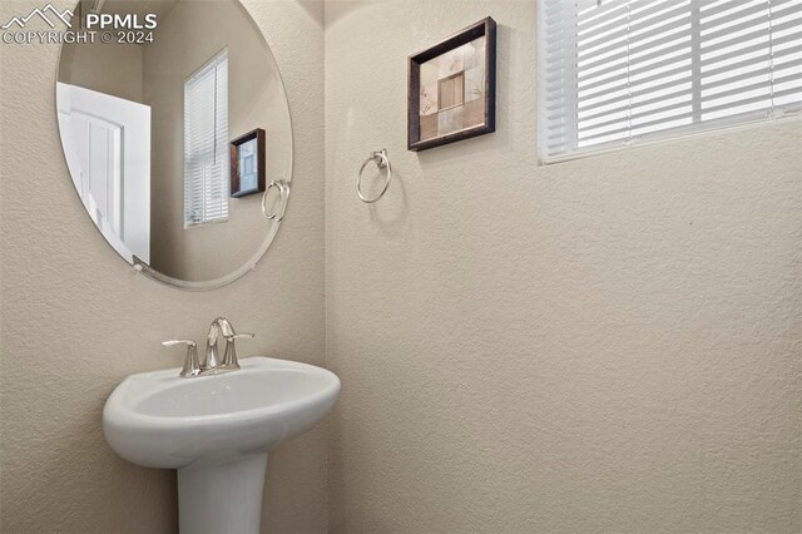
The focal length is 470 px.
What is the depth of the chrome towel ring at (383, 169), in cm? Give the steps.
Edges: (382, 148), (370, 203)
Actual span ~ 17.3 cm
Span in pixels = sqrt((382 - 370)**2 + (203 - 148)**2) = 56 px
Depth = focal length * actual span / span in pixels = 470 * 17.3 / 56 = 145.2 cm
